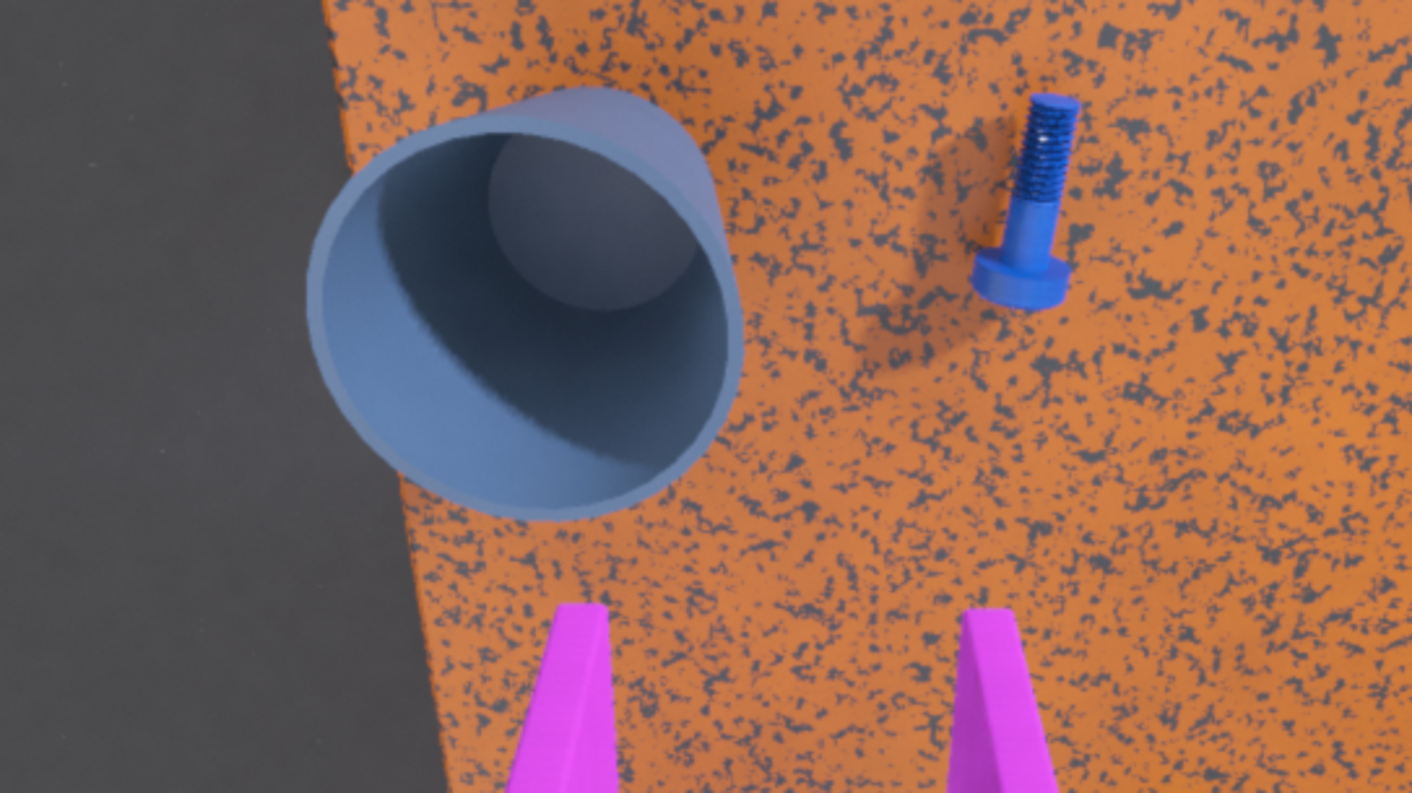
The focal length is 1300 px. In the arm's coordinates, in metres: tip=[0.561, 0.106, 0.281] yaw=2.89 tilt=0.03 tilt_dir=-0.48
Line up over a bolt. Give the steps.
Bolt: at (1033, 214)
Spot straight below the gripper: (818, 167)
Gap right in the image: about 0.049 m
Gap up in the image: about -0.005 m
Image right, in the arm's axes = (cos(yaw), sin(yaw)) = (cos(2.89), sin(2.89)) = (-0.969, 0.249)
Image up, in the arm's axes = (-sin(yaw), cos(yaw)) = (-0.249, -0.969)
Move = gap right * image right + gap up * image up = 0.049 * (-0.969, 0.249) + (-0.005) * (-0.249, -0.969) = (-0.046, 0.017) m
Goal = tip + move = (0.561, 0.106) + (-0.046, 0.017) = (0.515, 0.123) m
Length of the move = sqrt((-0.046)^2 + 0.017^2) = 0.049 m
Already lined up (within 0.02 m)? 0.049 >= 0.02, so no
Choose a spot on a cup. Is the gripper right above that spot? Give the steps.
Cup: at (531, 305)
Spot straight below the gripper: (818, 167)
Gap right in the image: about -0.069 m
Gap up in the image: about -0.032 m
Image right, in the arm's axes = (cos(yaw), sin(yaw)) = (cos(2.89), sin(2.89)) = (-0.969, 0.249)
Image up, in the arm's axes = (-sin(yaw), cos(yaw)) = (-0.249, -0.969)
Move = gap right * image right + gap up * image up = -0.069 * (-0.969, 0.249) + (-0.032) * (-0.249, -0.969) = (0.075, 0.014) m
Goal = tip + move = (0.561, 0.106) + (0.075, 0.014) = (0.636, 0.120) m
Length of the move = sqrt(0.075^2 + 0.014^2) = 0.076 m
Lined up (within 0.02 m)? 0.076 >= 0.02, so no
